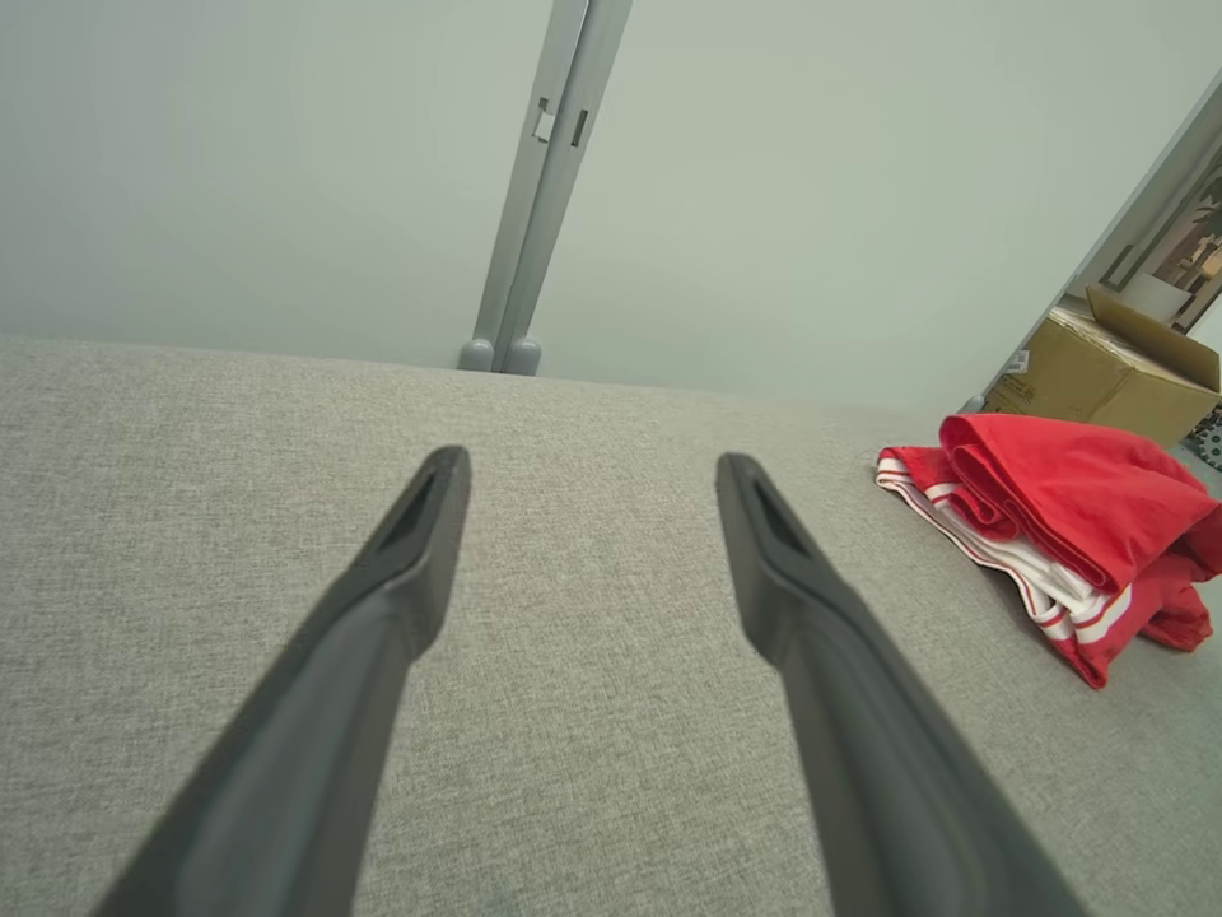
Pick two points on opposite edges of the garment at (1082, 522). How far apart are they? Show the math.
Physical size ≈ 20.4 cm
Endpoints: (969, 415), (1203, 638)
Size in the image = √((1203 − 969)² + (638 − 415)²) = 323 px
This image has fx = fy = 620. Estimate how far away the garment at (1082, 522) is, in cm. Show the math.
Distance from the camera = focal length × physical size / size in the image = 620 × 20.4 / 323 = 39.2 cm
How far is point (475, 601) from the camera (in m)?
0.232
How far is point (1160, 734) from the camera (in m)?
0.307
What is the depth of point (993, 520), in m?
0.365
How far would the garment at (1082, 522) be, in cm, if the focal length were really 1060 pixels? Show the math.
Distance from the camera = focal length × physical size / size in the image = 1060 × 20.4 / 323 = 66.9 cm
